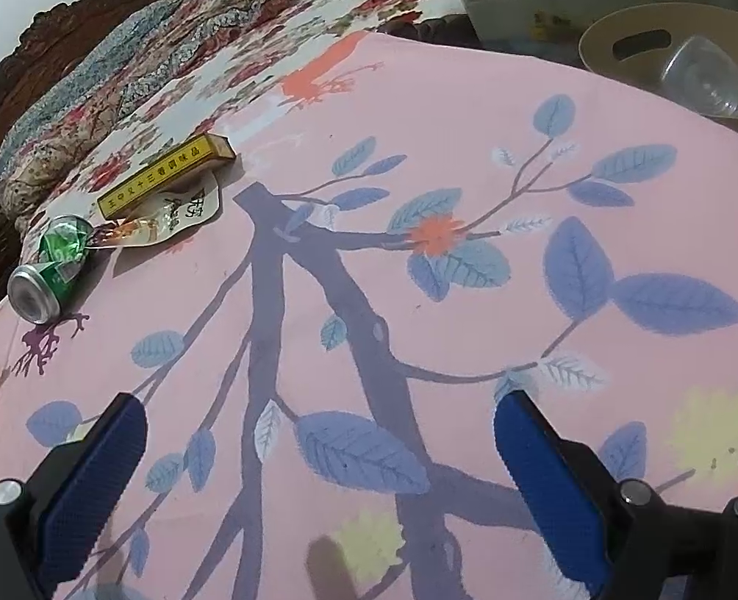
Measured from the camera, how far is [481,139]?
25.2 cm

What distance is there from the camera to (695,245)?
15.1 cm

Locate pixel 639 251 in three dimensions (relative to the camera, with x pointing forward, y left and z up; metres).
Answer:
(0.163, -0.113, 0.018)

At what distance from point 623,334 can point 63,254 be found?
430 mm

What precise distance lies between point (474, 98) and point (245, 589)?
1.010 feet

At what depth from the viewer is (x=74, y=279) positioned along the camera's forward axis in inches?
13.16

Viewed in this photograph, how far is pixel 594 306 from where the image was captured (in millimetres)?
158

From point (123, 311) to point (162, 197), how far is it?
0.122 metres

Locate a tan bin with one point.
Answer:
(711, 65)

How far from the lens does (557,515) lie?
3.10 inches

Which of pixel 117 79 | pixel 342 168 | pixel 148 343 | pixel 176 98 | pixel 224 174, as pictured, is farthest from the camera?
pixel 117 79

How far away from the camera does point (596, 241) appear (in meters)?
0.175

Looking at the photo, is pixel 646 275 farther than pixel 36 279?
No

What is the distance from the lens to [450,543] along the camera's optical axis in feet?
0.414

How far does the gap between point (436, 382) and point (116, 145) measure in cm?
124.4

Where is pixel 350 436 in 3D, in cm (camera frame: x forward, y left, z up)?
(16.5, 0.6, -5.1)

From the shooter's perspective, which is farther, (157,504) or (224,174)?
(224,174)

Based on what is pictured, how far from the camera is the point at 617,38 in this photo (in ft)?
1.076
